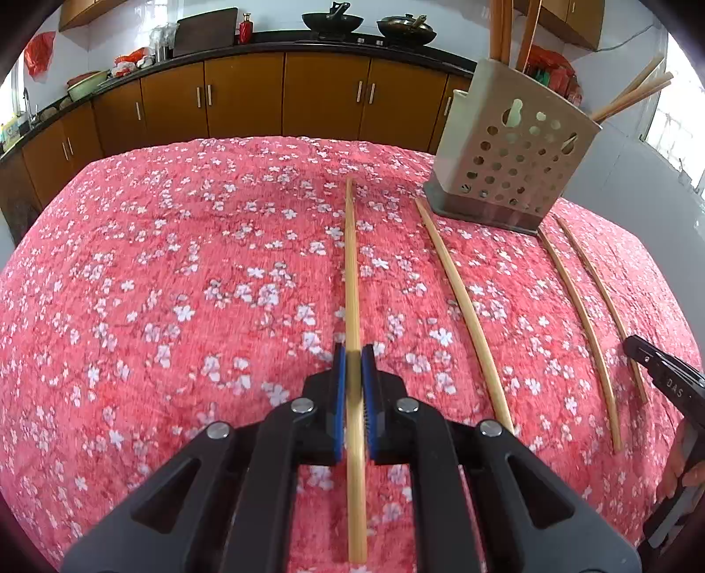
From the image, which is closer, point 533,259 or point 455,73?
point 533,259

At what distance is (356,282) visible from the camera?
15.6cm

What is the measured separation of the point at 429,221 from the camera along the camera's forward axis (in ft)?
0.665

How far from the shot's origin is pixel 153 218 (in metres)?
0.175

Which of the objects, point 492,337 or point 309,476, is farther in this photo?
point 492,337

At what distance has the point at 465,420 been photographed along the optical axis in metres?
0.114

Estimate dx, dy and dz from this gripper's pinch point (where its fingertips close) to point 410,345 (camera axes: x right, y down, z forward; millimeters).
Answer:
(31, -5, 8)

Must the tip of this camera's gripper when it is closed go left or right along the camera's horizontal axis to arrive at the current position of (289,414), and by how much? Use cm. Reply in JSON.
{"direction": "left", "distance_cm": 1.8}

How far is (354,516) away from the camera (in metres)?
0.079

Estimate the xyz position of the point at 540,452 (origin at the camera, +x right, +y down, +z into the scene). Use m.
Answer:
(0.105, 0.091, 0.101)

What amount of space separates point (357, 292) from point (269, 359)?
0.061m

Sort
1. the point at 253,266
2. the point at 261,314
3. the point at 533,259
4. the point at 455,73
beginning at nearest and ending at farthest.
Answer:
the point at 261,314, the point at 253,266, the point at 533,259, the point at 455,73

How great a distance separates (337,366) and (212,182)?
0.208m

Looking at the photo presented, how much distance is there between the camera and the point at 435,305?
0.514 ft

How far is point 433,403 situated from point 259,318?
0.098 meters

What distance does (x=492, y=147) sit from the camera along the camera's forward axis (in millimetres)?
167

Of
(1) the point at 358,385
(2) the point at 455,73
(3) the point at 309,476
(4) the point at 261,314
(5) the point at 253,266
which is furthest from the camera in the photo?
(2) the point at 455,73

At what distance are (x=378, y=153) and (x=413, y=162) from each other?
0.139 ft

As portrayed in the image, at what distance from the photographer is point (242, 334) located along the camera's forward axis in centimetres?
12.8

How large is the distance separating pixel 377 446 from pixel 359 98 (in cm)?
132.1

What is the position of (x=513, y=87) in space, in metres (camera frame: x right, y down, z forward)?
(0.111, -0.137, 0.122)

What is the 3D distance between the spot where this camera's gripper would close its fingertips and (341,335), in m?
0.013

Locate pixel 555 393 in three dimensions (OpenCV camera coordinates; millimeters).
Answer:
(129, 67, 125)

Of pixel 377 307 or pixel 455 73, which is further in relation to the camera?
pixel 455 73

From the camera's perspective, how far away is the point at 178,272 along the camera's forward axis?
146mm

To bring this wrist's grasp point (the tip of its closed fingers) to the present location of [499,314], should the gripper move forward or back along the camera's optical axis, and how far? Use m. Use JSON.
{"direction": "forward", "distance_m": 0.028}

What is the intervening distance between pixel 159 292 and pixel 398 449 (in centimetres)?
15.2
